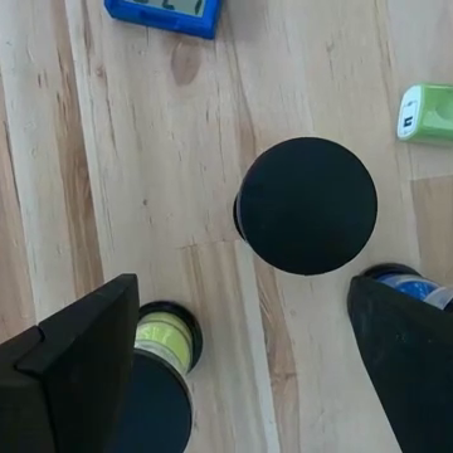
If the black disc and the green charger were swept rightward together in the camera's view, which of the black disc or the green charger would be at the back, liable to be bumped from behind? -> the black disc
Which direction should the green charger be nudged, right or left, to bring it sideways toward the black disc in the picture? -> left
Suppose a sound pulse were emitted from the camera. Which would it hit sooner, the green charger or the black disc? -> the black disc
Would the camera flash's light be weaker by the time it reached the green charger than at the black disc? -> yes
